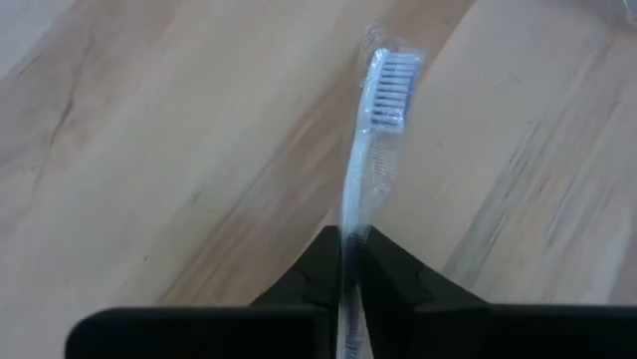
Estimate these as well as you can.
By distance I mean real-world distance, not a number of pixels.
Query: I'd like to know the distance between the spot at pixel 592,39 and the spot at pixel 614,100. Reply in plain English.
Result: Approximately 2.5 centimeters.
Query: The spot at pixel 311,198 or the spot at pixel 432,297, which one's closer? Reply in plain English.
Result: The spot at pixel 432,297.
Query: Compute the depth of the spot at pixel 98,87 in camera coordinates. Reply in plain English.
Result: Close to 12.1 centimeters.
